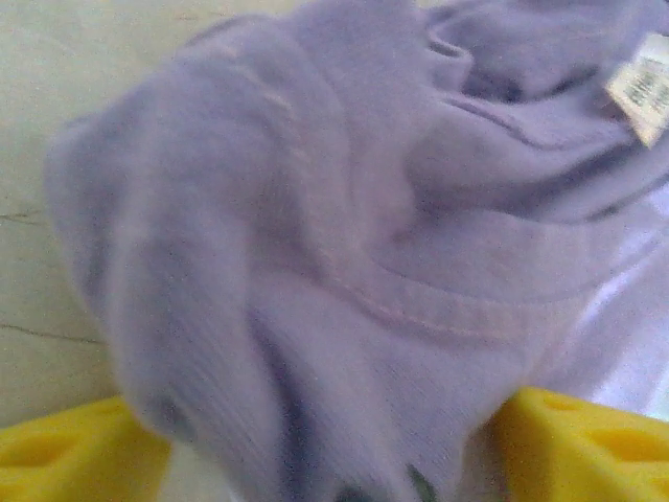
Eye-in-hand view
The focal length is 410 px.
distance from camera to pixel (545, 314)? 3.3 in
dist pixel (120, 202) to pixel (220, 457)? 1.7 in
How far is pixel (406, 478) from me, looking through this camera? 2.6 in
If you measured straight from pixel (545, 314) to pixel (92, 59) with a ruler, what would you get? 3.9 in
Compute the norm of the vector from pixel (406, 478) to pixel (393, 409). 0.4 in
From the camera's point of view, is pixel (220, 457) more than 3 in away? no
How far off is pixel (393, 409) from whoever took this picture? 2.7 in
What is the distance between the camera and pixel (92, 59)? 2.9 in
